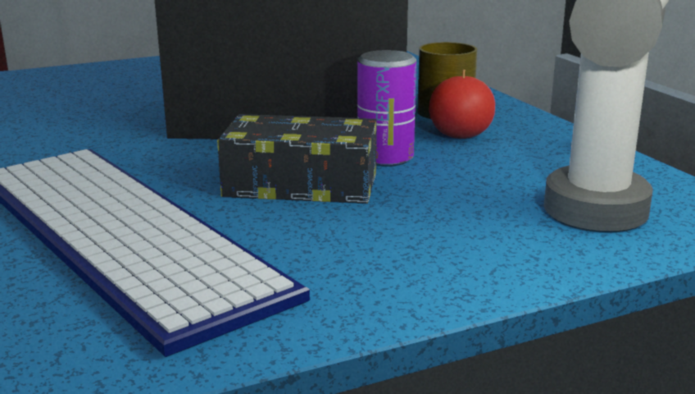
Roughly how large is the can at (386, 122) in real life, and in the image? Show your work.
Actual size ≈ 13.1 cm
Edges: (386, 50), (386, 166)
Size in pixels = 166 − 50 = 116 px
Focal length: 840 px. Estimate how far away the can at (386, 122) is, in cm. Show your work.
Distance from the camera = focal length × actual size ÷ size in pixels = 840 × 13.1 ÷ 116 = 94.9 cm
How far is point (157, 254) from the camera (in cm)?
72.8
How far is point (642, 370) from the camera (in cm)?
221.2
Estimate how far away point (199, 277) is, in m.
0.69
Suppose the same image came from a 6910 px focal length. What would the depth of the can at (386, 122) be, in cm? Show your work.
Distance from the camera = focal length × actual size ÷ size in pixels = 6910 × 13.1 ÷ 116 = 780.4 cm
